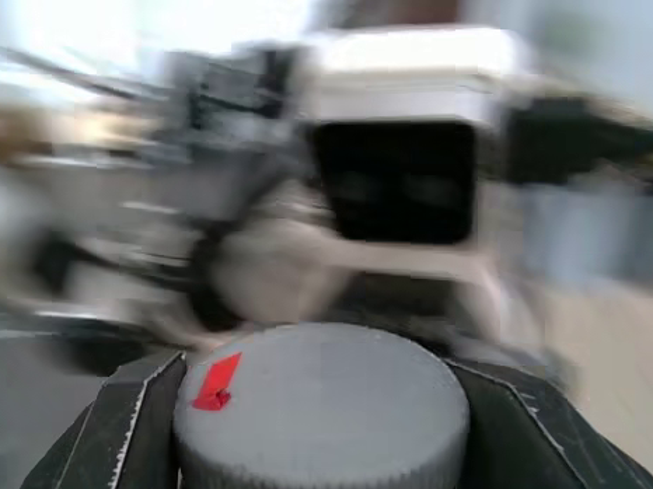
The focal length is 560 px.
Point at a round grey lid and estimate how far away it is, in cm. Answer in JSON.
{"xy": [321, 432], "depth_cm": 8.0}
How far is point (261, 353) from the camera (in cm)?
10.2
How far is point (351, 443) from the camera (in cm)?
7.8
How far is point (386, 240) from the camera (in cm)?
13.7
